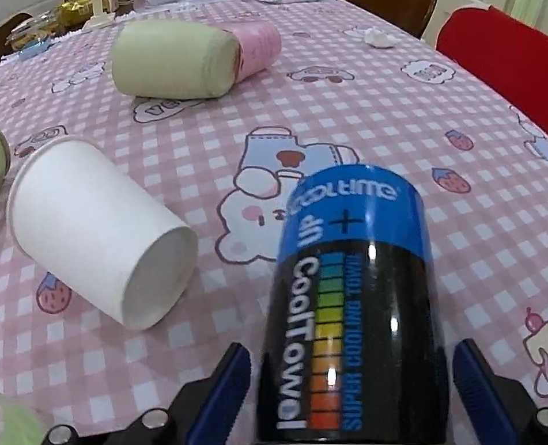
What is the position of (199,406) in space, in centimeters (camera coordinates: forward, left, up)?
(8.1, 2.1, -4.6)

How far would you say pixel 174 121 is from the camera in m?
0.293

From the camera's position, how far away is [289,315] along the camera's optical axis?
0.349ft

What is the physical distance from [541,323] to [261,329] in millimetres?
157

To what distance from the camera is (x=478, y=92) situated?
1.174ft

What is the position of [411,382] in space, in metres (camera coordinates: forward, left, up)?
(0.083, -0.036, -0.043)

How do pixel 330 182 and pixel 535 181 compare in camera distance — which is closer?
pixel 330 182

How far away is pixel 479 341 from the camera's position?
150 millimetres

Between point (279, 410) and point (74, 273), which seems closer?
point (279, 410)

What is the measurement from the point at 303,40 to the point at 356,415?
0.478 metres

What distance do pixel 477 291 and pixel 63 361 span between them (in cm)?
22.8

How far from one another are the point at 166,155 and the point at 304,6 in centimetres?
52.9

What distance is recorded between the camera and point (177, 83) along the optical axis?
0.286 meters

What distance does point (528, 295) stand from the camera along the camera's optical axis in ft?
0.548

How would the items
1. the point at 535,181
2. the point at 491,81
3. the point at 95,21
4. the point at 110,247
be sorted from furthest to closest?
the point at 95,21 > the point at 491,81 > the point at 535,181 > the point at 110,247

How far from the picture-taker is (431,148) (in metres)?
0.267

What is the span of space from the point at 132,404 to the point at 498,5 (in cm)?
238.8

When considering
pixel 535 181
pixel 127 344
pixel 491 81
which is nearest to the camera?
pixel 127 344

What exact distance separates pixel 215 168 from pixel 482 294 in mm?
190

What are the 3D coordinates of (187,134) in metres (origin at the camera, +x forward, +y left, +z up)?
(0.278, 0.072, 0.071)

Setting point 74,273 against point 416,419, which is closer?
point 416,419

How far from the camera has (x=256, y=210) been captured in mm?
216

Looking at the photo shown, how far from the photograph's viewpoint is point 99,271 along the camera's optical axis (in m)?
0.132
